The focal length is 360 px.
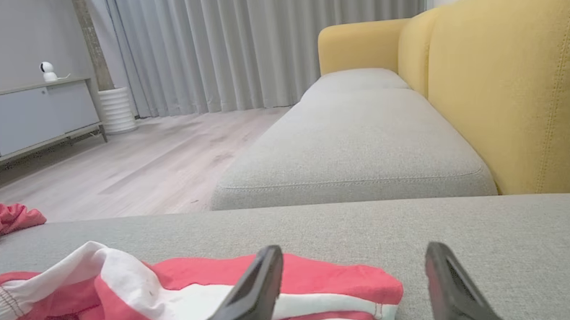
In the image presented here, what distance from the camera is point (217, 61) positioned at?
3999 mm

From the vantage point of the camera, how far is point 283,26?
148.94 inches

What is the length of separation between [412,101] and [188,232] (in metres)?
0.96

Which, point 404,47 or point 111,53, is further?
point 111,53

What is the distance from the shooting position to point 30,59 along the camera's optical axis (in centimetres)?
307.1

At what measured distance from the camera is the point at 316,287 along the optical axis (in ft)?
0.70

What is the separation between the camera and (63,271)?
0.783ft

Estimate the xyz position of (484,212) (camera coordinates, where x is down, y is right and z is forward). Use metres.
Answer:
(0.056, 0.222, 0.366)

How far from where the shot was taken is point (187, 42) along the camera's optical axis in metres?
4.02

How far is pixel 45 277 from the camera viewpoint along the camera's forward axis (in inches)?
9.08

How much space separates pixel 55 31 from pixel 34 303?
3.68 m

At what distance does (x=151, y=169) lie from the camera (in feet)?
7.31

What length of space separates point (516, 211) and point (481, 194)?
258 mm

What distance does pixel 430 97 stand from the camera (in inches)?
57.65

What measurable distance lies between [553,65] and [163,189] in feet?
5.56

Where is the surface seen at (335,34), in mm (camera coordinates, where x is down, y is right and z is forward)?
(-945, 397, 2883)

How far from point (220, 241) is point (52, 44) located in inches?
137.97

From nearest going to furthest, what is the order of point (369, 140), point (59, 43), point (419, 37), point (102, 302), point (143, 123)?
point (102, 302)
point (369, 140)
point (419, 37)
point (59, 43)
point (143, 123)

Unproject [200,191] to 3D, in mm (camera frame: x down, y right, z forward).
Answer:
(150, -381, 1727)

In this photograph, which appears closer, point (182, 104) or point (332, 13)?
point (332, 13)

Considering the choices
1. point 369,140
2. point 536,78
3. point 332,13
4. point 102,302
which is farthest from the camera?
point 332,13

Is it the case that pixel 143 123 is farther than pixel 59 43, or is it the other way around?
pixel 143 123

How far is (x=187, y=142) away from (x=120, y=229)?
94.99 inches
